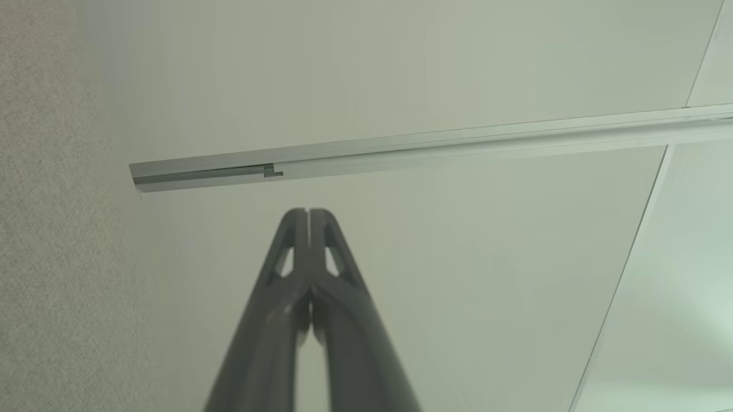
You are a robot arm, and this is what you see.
i need the depth for the point at (485, 360)
Tell me briefly.
The depth is 1.120 m.
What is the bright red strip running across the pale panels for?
The strip isn't red; it's whitish-grey.
How far does the point at (316, 14) sit from the metal rail at (454, 142)? Tell me briefly.
About 0.336 m apart.
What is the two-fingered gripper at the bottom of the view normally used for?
Grasping and holding objects
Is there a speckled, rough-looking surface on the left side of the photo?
Yes, there is.
